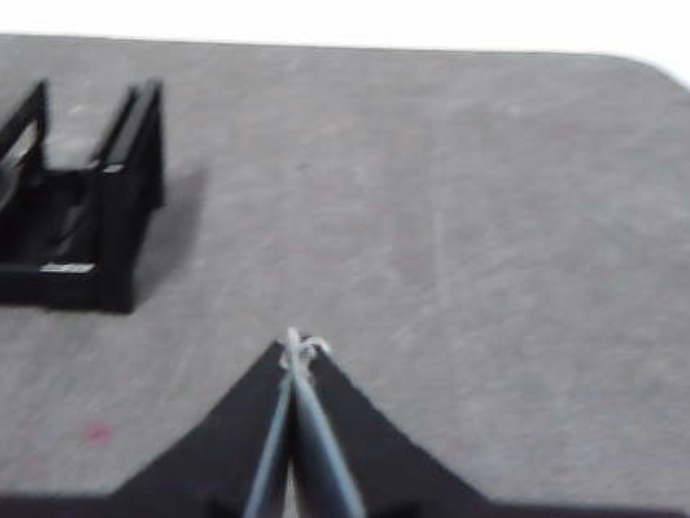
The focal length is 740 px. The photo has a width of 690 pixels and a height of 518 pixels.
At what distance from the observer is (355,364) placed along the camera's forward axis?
33.5cm

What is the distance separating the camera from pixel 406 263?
0.409m

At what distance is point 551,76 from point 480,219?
30.5 cm

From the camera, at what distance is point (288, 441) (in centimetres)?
11.8

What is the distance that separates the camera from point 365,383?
326 mm

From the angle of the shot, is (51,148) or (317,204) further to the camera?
(51,148)

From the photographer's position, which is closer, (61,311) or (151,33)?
(61,311)

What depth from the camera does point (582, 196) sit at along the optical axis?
0.494 meters

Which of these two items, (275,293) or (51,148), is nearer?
(275,293)

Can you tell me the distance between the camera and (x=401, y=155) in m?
0.526

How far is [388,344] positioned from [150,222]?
0.534 feet

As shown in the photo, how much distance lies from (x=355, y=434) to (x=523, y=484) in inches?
8.36

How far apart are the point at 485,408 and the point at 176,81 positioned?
421 mm

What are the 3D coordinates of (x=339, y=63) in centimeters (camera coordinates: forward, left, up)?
(69.4, 0.5, 18.6)

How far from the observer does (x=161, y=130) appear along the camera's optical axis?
1.356 feet

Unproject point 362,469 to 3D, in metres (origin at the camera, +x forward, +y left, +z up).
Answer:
(0.088, -0.002, -0.024)

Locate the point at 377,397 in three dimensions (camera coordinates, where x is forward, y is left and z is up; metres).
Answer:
(0.319, -0.013, -0.058)

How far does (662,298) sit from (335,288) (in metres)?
0.171

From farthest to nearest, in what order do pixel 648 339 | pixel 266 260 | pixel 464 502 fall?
pixel 266 260 > pixel 648 339 > pixel 464 502

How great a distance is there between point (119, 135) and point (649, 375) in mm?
270

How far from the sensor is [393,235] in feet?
1.416

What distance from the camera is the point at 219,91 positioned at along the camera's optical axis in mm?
608

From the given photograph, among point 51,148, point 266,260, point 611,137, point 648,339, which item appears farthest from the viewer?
point 611,137
